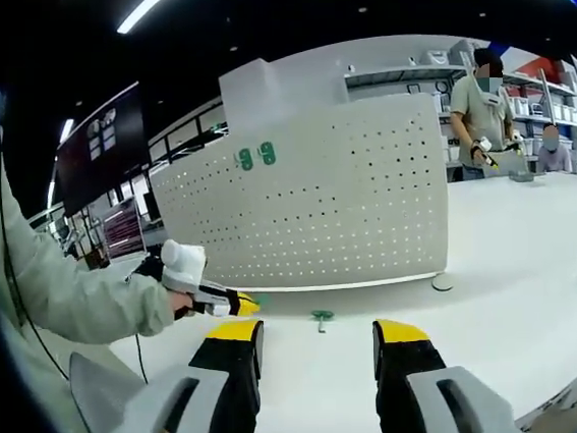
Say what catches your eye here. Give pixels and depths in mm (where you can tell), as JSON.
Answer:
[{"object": "plate", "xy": [312, 209], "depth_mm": 409}, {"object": "table", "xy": [527, 276]}, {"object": "loose hook", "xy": [322, 318], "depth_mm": 367}, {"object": "person", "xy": [479, 107], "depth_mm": 765}, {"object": "round disc", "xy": [444, 282], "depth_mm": 341}]

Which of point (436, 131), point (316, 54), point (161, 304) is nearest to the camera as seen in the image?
point (161, 304)

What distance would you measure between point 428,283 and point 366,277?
13.7cm

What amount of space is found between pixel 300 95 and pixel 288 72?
40.8cm

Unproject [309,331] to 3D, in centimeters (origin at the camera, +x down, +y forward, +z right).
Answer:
(20.9, 35.2, 3.4)

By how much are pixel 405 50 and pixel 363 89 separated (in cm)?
90.4

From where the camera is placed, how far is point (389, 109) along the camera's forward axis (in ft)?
1.00

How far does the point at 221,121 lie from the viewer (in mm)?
3680

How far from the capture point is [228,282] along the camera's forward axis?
55.6 centimetres

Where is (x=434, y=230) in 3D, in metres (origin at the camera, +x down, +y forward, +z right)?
(0.027, 0.345, 0.277)

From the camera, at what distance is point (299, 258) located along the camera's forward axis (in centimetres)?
45.6

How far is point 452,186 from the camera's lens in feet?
2.88

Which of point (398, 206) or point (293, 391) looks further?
point (398, 206)

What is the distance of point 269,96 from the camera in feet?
8.47

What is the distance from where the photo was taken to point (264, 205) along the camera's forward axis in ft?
1.44

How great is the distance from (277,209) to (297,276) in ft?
0.53

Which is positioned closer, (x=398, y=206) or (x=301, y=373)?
(x=301, y=373)

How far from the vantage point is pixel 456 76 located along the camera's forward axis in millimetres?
1711
